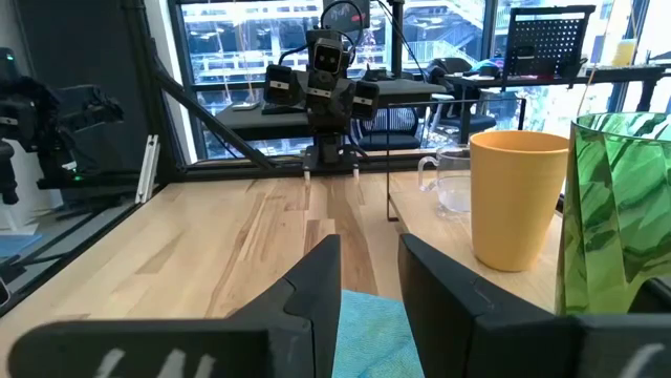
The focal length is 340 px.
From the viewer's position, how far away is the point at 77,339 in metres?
0.034

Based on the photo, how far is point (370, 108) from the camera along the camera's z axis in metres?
0.594

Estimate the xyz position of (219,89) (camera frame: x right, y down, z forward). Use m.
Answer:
(-1.386, -1.137, 3.896)

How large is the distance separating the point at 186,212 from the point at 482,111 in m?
3.597

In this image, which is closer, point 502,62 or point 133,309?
point 133,309

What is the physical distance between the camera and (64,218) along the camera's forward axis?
0.599 meters

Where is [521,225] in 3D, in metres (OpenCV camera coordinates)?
(0.167, 0.033, 0.313)

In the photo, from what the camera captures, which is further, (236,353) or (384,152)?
(384,152)

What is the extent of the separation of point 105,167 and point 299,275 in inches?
36.81

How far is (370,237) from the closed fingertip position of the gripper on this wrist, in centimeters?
39.5

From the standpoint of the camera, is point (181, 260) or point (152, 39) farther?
point (152, 39)

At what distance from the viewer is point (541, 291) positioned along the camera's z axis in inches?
12.70

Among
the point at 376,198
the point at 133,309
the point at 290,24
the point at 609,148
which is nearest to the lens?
the point at 609,148

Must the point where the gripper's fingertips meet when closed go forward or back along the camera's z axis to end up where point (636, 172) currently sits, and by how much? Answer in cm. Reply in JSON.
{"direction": "forward", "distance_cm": 5.9}

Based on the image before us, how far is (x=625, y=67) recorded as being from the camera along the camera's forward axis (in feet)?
8.013

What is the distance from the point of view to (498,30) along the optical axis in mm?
3571

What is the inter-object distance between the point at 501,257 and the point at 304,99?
0.410 metres

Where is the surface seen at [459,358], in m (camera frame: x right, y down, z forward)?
(0.023, 0.032, 0.065)

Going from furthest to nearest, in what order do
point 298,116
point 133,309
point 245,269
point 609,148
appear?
point 298,116
point 245,269
point 133,309
point 609,148

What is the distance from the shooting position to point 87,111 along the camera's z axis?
83.7cm

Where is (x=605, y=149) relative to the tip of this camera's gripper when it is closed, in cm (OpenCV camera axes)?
(13.0, -3.9, 6.9)

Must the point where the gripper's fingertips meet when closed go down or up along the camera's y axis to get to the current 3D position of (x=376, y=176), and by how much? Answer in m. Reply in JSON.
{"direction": "up", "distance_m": 0.045}

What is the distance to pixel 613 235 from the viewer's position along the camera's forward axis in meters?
0.183

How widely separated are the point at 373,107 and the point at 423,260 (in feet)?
1.763

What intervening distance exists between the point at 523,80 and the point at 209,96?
3231 millimetres

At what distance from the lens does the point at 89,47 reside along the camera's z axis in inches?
105.72

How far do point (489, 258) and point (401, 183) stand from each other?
370mm
